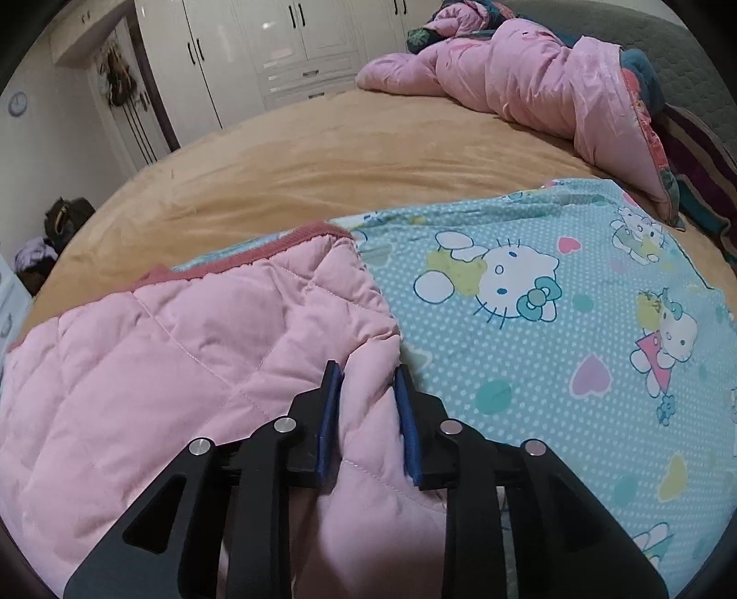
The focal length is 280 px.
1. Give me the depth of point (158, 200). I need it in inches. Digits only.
20.0
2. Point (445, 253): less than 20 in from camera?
Yes.
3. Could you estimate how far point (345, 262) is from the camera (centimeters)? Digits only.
16.2
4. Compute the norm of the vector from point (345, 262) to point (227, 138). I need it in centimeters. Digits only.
100.0
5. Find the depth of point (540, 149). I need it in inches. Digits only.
14.6
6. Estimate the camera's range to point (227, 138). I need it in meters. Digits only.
0.814
